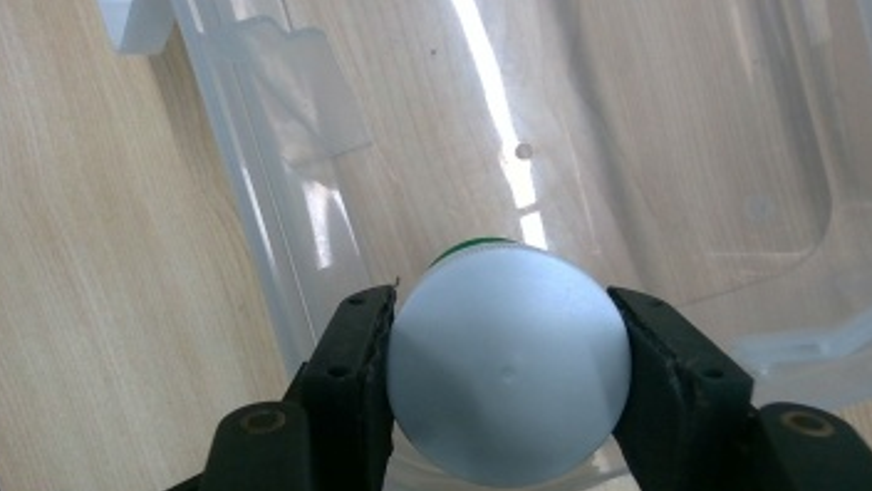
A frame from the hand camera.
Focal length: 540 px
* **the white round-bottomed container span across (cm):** 3.9
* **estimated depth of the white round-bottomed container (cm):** 8.5
